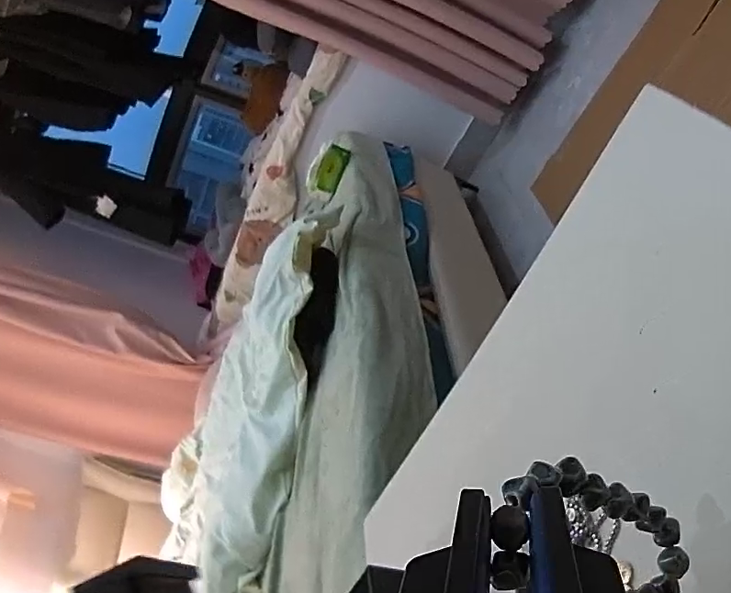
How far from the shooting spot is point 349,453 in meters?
0.659

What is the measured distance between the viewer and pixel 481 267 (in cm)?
122.2

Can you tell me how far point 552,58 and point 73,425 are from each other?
2516mm

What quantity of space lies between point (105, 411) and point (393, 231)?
73.77 inches

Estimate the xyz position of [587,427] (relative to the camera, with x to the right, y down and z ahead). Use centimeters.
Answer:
(11.0, 6.5, 26.2)

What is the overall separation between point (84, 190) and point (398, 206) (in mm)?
1645

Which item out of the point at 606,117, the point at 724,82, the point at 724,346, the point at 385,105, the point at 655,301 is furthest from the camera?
the point at 385,105

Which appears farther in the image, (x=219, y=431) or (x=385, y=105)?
(x=385, y=105)

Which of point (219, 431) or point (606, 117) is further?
point (219, 431)

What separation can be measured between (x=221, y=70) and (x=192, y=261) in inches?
39.70

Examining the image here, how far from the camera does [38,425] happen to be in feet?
7.886

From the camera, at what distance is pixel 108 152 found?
264.1cm

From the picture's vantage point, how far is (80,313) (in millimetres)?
2059

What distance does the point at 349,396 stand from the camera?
0.744 m

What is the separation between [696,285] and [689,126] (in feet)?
0.312

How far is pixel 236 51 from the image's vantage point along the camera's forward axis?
8.526 feet

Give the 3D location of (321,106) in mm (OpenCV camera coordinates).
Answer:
(-165, -621, 1800)

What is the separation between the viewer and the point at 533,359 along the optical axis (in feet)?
1.092

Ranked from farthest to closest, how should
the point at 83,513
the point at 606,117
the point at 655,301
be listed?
the point at 83,513 → the point at 606,117 → the point at 655,301

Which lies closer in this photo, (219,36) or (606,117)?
(606,117)

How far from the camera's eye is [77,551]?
221.5 cm

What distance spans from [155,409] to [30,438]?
0.942 m

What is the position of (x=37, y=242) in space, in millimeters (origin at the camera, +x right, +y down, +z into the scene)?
(-1697, -314, 2534)
